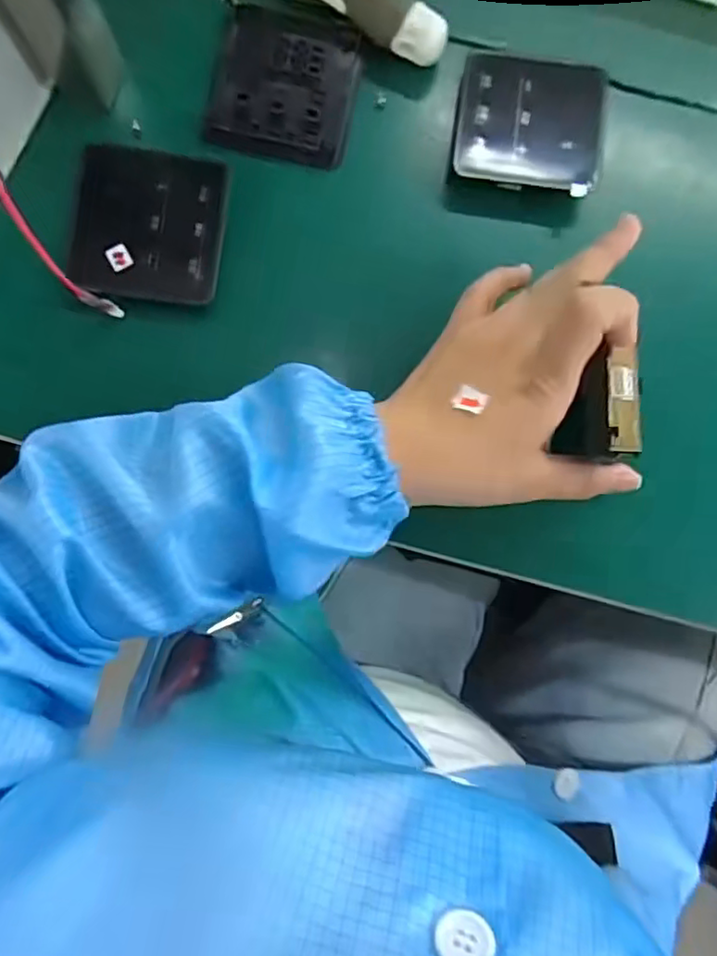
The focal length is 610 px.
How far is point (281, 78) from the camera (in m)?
0.343
